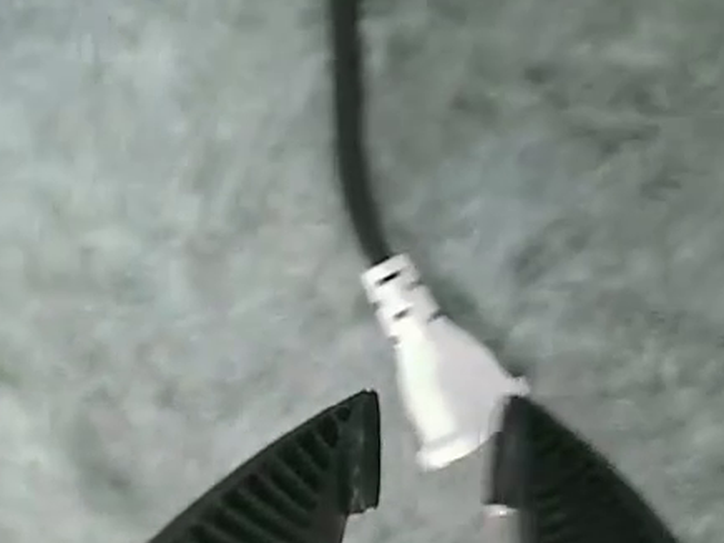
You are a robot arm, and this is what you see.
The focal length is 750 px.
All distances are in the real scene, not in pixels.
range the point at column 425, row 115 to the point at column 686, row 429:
0.084 metres.
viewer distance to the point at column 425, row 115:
0.142 metres.
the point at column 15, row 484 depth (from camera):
0.189 metres.
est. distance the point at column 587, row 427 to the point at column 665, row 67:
0.074 metres.
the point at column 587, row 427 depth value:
0.156 metres.
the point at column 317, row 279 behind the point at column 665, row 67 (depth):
0.024 metres.
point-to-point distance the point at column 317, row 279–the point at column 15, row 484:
0.095 metres.
